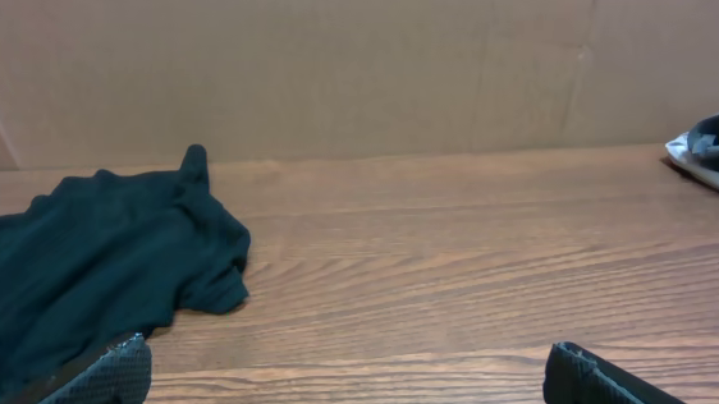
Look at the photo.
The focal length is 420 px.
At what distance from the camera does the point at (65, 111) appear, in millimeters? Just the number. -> 555
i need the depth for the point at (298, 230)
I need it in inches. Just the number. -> 18
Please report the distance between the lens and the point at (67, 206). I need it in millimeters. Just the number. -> 470
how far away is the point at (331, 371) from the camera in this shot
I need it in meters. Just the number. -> 0.29
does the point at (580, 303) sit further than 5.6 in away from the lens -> yes
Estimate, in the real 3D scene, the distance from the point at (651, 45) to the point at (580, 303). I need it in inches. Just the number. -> 18
